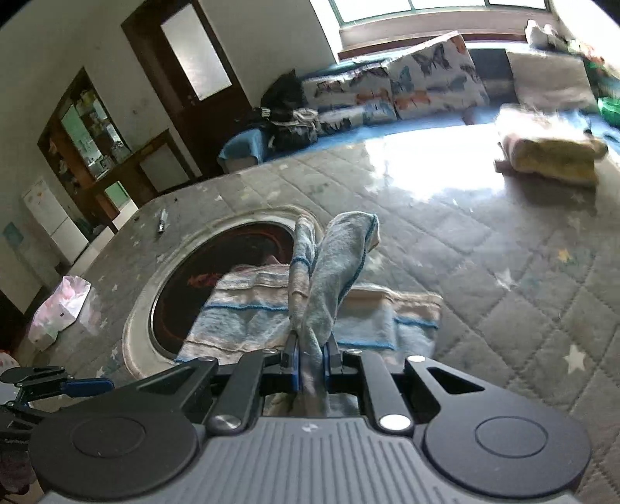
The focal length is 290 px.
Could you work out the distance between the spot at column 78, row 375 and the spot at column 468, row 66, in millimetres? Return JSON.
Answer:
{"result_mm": 2052}
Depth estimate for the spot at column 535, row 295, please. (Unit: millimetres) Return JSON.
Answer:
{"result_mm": 184}
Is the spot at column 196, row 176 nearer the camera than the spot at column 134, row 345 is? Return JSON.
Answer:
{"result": false}
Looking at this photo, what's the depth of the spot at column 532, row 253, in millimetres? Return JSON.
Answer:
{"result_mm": 211}
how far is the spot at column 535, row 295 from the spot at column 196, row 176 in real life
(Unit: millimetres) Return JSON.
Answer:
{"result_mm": 3035}
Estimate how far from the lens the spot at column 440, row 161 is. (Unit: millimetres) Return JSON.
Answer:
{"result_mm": 372}
